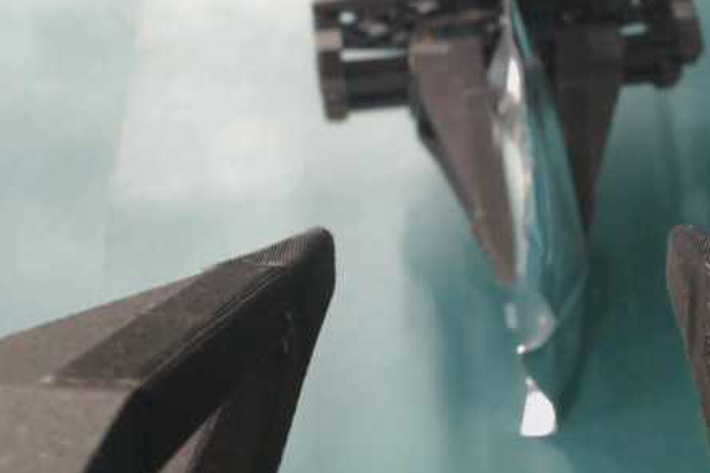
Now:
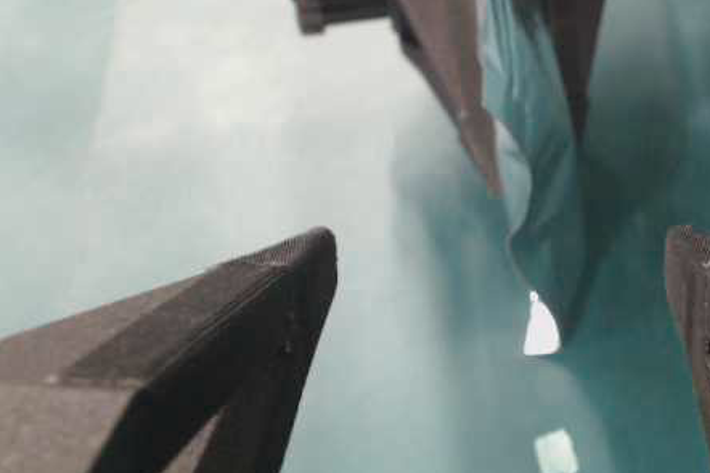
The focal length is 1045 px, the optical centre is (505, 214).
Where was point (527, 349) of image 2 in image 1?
[524, 430]
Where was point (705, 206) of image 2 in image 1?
hidden
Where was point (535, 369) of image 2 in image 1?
[530, 449]
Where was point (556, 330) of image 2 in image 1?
[553, 413]
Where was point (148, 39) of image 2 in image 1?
[163, 93]
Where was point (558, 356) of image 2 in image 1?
[553, 438]
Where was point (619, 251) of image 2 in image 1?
[611, 338]
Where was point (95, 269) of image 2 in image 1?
hidden
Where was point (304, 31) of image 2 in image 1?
[328, 118]
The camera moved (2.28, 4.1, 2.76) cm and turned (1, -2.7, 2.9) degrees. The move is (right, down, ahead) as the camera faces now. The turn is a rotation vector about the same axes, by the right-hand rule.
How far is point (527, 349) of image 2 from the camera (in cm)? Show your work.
In image 1: (524, 430)
Lens distortion: small
Without the rotation = (524, 430) rotated by (-1, 2.7, -2.9) degrees = (585, 447)
Shift in y = 447 - 349 = 98 px
Pixels from centre = 447 - 214 = 233 px
Depth = (focal length * move down - pixels from centre * move ahead) / shift = (1045 * 4.1 - 233 * 2.76) / 98 = (4284.5 - 643.08) / 98 = 3641.42 / 98 = 37.2 cm
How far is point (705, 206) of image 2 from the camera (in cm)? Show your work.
In image 1: hidden, so can't triangulate
Depth ~ 39.5 cm
